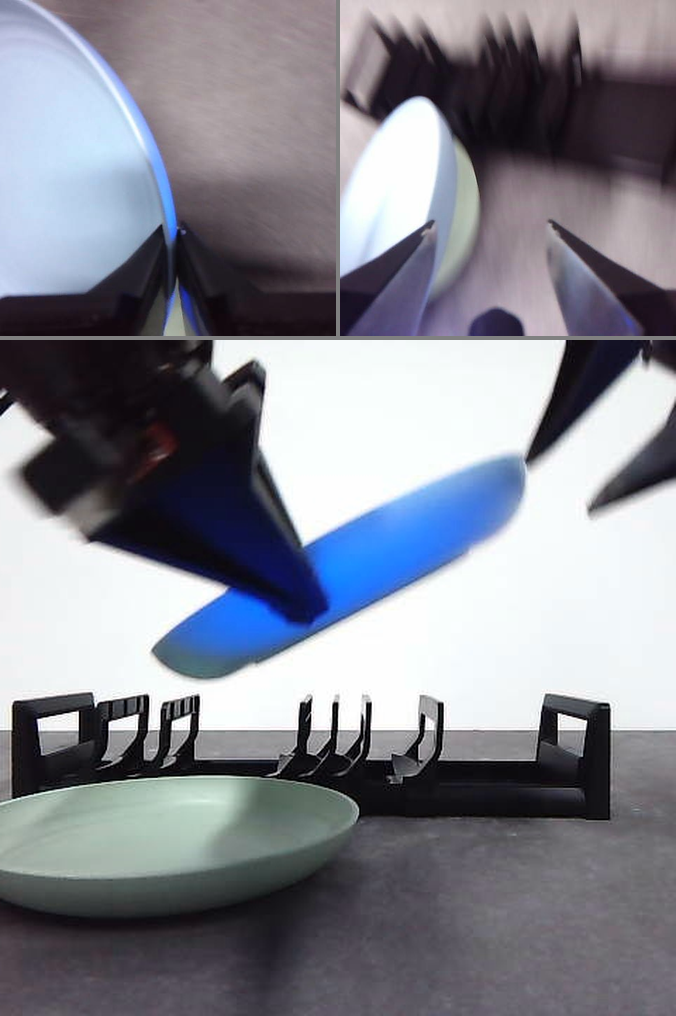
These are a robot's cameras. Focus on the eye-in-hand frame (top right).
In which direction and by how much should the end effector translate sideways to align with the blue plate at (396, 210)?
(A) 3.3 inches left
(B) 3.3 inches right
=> A
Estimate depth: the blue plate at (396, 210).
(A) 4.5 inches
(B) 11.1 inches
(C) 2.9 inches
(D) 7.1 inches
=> B
